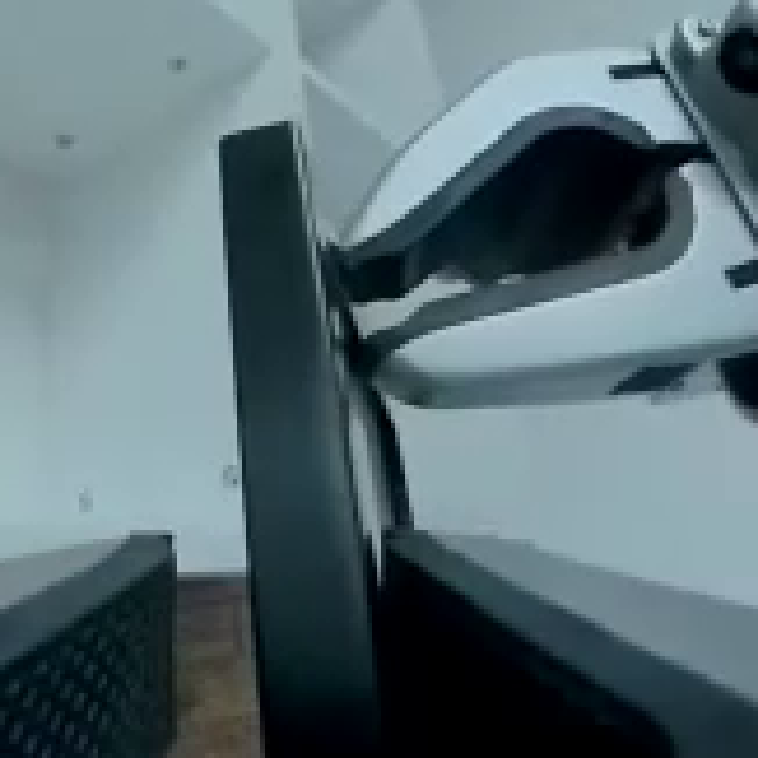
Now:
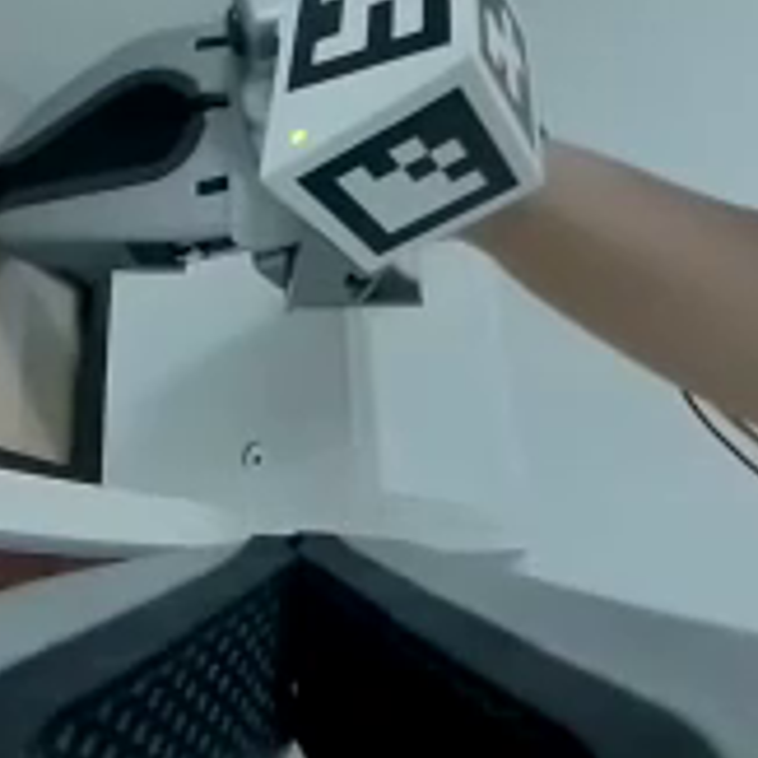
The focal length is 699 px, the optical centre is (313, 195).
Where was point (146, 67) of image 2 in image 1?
moved
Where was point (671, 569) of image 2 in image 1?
[702, 542]
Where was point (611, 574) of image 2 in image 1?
[642, 551]
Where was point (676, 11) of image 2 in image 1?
out of view
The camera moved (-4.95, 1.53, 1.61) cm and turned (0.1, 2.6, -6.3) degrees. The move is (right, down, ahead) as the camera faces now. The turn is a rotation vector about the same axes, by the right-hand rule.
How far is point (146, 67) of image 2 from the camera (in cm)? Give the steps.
Match in image 1: it moved, so can't triangulate
Depth by eye ~ 26.6 cm
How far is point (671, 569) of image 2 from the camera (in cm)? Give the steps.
Match in image 1: (702, 542)
Lens distortion: too large to triangulate
Depth by eye ~ 76.9 cm
